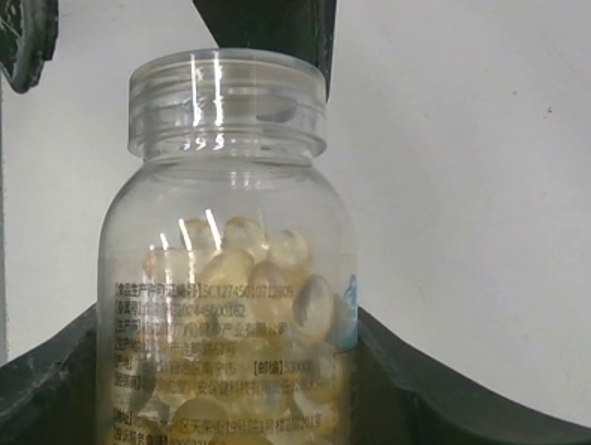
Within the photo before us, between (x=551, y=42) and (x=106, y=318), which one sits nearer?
(x=106, y=318)

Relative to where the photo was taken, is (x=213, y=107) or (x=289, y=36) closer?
(x=213, y=107)

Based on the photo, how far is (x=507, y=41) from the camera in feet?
1.588

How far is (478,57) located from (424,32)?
0.050 m

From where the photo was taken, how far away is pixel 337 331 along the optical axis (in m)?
0.101

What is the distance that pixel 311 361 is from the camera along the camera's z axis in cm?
9.6

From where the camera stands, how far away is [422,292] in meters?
0.369

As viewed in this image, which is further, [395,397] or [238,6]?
[238,6]

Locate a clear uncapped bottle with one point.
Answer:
(225, 325)

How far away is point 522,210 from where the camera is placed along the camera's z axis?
1.299 ft

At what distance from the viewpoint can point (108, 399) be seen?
0.320 feet

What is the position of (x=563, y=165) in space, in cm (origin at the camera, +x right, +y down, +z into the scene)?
(17.9, -3.8, 41.3)

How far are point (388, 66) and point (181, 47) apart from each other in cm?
17.9

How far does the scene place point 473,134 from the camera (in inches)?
17.08

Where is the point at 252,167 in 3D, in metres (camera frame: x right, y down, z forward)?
(-0.008, -0.009, 0.100)

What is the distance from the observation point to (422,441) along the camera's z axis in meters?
0.077

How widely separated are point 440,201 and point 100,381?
0.333m

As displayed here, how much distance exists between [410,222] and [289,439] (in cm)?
31.7
